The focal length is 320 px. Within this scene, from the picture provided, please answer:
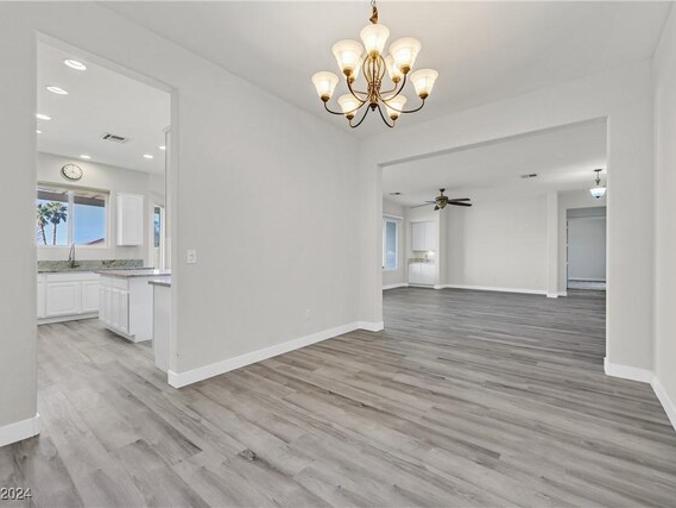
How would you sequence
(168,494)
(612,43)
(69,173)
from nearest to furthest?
(168,494)
(612,43)
(69,173)

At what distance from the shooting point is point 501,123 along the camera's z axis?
11.7ft

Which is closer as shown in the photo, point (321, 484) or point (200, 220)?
point (321, 484)

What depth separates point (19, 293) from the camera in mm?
2008

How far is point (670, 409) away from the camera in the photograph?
2163 millimetres

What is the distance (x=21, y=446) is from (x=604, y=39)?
503 cm

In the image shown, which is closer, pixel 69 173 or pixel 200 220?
pixel 200 220

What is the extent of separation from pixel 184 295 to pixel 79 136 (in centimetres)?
380

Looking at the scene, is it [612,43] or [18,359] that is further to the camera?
[612,43]

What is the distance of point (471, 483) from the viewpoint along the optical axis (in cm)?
160

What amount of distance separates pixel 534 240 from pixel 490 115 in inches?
276

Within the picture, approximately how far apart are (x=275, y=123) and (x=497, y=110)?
2.53m

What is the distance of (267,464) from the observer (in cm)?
178

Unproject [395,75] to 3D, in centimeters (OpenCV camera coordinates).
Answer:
(40, -125, 223)

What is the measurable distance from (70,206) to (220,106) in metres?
4.84

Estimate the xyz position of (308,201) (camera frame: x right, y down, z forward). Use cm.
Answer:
(-37, -66, 404)

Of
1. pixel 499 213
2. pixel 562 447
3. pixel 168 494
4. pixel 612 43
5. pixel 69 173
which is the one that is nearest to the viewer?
pixel 168 494

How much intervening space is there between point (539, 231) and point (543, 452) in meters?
8.90

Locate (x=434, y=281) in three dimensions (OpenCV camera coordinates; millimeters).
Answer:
(3282, 927, 10767)

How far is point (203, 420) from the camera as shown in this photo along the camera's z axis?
2.25m

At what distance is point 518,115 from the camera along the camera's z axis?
3469mm

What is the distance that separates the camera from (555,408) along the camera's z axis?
7.70 feet

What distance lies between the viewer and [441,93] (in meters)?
3.45
